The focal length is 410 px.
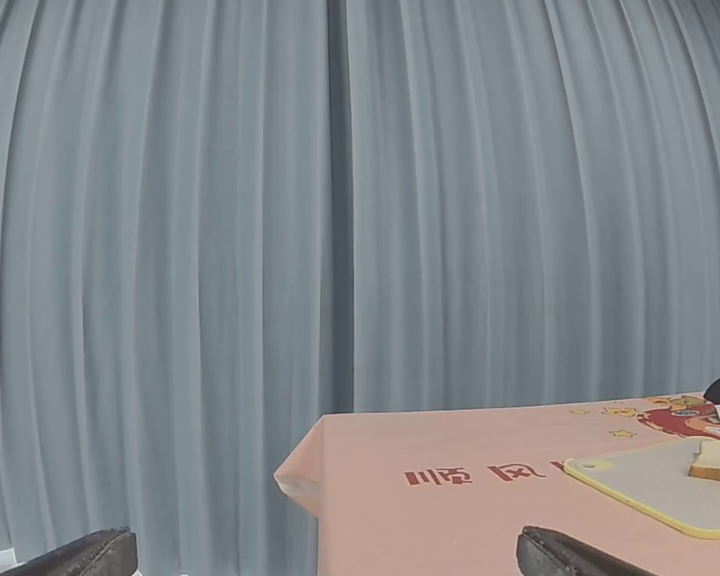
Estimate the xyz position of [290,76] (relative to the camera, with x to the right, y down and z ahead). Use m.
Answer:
(-0.213, -0.699, 1.256)

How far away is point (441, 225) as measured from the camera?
1.273 meters

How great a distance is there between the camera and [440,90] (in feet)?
4.323

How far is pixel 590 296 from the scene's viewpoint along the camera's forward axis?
4.220 ft

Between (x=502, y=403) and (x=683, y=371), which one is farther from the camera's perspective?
(x=683, y=371)

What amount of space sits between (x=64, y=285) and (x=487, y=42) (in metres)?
1.686

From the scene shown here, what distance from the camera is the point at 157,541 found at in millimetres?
1090

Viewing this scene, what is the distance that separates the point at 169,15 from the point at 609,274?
5.889ft

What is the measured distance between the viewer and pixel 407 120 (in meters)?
1.275

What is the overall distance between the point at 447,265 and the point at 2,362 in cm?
153.7

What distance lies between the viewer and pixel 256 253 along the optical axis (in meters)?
1.163

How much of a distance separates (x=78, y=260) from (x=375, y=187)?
3.206 feet

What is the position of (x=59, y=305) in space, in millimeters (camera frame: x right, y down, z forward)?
(-973, 34, 1111)

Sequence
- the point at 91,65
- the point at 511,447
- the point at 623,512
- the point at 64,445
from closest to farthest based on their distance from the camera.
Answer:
the point at 623,512
the point at 511,447
the point at 64,445
the point at 91,65

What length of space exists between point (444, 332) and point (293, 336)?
45.9 cm

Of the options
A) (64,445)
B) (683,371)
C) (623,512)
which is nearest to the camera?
(623,512)

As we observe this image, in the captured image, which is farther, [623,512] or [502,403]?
[502,403]

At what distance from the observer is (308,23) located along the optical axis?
50.45 inches

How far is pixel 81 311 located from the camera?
111.3 centimetres

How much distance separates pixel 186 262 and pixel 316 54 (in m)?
0.808

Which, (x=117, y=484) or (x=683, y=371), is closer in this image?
(x=117, y=484)

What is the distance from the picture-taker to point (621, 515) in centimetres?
26.8

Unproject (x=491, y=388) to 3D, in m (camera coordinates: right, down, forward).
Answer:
(0.415, 0.305, 1.220)
